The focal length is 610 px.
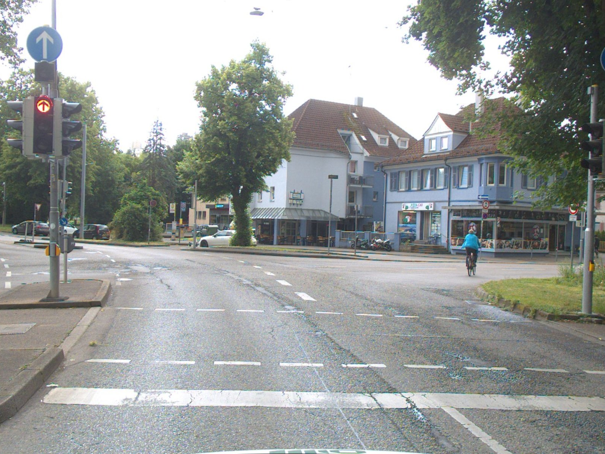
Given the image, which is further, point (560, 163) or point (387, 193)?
point (387, 193)

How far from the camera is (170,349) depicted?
7.22m

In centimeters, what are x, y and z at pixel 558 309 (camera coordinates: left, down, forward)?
(-464, 143, 1121)

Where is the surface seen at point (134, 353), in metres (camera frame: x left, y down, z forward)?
(1.93, 1.38, 6.99)

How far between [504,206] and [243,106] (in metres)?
20.1

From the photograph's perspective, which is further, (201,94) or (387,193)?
(387,193)

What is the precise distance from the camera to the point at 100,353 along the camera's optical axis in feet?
22.7

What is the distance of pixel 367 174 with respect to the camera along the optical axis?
202 feet

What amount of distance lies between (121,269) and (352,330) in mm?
12058

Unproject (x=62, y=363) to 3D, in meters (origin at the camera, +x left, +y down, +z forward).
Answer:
(2.43, 1.32, 6.12)

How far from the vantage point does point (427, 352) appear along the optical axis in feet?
25.1

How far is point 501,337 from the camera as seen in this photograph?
9.15 metres

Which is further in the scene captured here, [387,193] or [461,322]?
[387,193]

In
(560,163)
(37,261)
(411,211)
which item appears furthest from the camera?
(411,211)

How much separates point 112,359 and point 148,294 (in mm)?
6304

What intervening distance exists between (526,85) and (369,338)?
11446 millimetres

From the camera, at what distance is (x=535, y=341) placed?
8938mm

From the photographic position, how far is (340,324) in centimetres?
954

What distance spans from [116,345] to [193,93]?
29.8 metres

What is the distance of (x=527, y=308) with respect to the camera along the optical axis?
12.1 m

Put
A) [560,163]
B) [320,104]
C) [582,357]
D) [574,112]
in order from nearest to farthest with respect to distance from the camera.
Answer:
[582,357] → [574,112] → [560,163] → [320,104]

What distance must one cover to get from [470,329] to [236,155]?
94.3 feet

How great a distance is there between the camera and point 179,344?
24.9 ft
